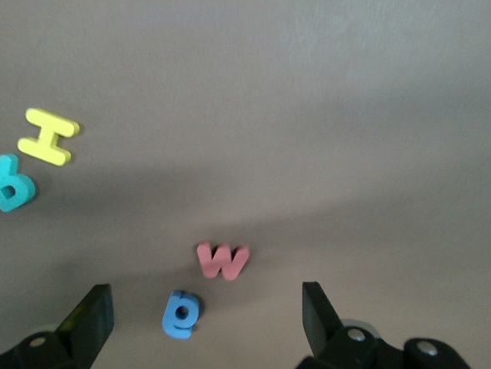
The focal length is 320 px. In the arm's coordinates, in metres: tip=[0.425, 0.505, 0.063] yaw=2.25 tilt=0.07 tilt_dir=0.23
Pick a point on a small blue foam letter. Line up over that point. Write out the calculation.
Small blue foam letter: pixel (181, 314)
Spot straight below the gripper: (215, 241)
Offset right in the picture: about -0.025 m
Offset up in the picture: about -0.055 m
Picture right, in the arm's axes = (cos(yaw), sin(yaw)) = (cos(2.25), sin(2.25)) = (-0.628, 0.778)
Picture up, in the arm's axes = (-sin(yaw), cos(yaw)) = (-0.778, -0.628)
Move = offset right * picture right + offset up * picture up = -0.025 * (-0.628, 0.778) + (-0.055) * (-0.778, -0.628) = (0.058, 0.015) m
Target = tip + move = (0.425, 0.505) + (0.058, 0.015) = (0.483, 0.520) m
Distance to move = sqrt(0.058^2 + 0.015^2) = 0.060 m
Lined up before the move (within 0.02 m)? 0.060 >= 0.02, so no
